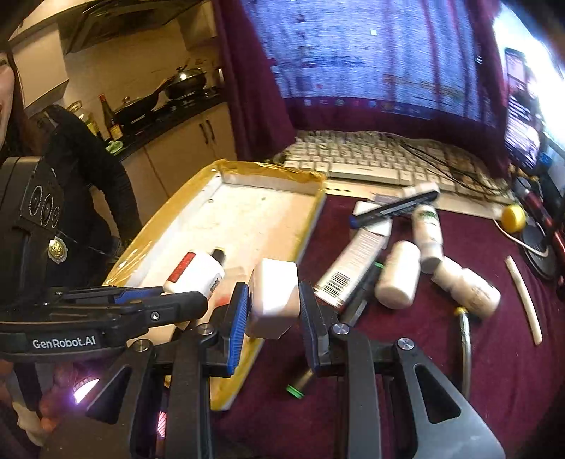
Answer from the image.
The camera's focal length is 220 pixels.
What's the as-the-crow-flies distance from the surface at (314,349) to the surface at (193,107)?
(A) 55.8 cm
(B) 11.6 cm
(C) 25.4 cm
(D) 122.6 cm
(D)
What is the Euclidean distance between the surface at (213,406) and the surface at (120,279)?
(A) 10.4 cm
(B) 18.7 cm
(B)
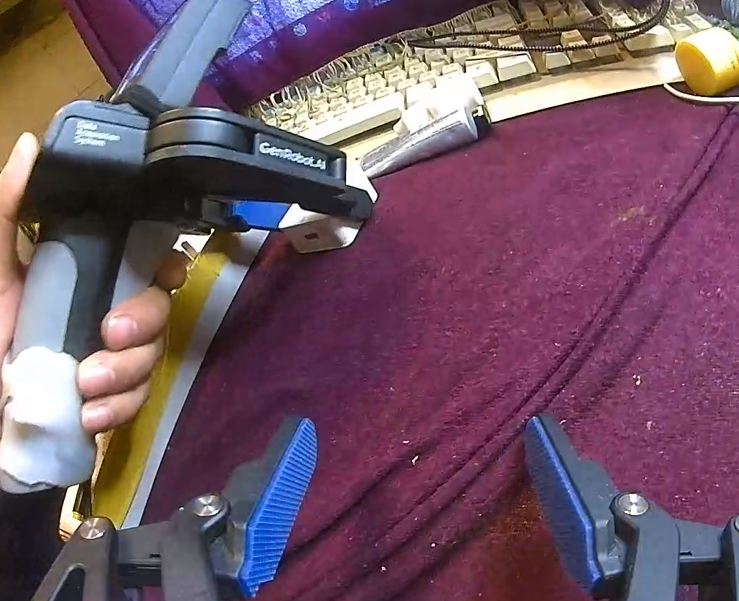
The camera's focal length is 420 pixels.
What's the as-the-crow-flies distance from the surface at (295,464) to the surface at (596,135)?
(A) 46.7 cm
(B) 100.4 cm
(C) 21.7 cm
(C)
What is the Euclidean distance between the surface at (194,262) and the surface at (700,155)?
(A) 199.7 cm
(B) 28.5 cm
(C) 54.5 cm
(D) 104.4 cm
(B)
